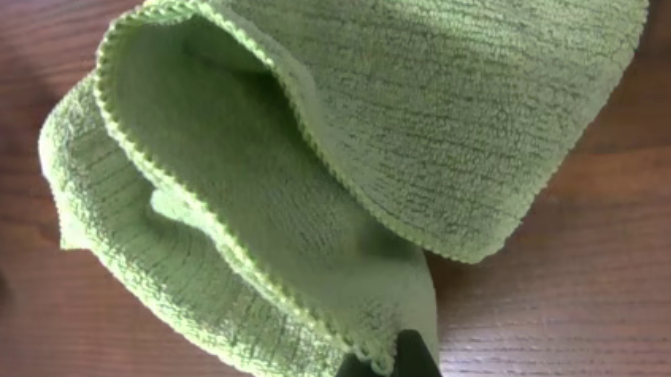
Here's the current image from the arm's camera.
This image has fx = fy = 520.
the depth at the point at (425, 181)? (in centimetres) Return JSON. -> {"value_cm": 15.8}
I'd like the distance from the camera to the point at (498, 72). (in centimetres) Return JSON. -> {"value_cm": 15.3}
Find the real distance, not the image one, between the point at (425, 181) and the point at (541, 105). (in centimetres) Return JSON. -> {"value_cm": 4.2}
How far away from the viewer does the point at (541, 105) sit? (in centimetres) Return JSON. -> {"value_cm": 15.1}
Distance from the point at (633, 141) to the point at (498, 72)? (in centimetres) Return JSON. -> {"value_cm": 5.2}
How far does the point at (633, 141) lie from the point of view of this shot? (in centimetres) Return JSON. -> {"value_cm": 16.0}
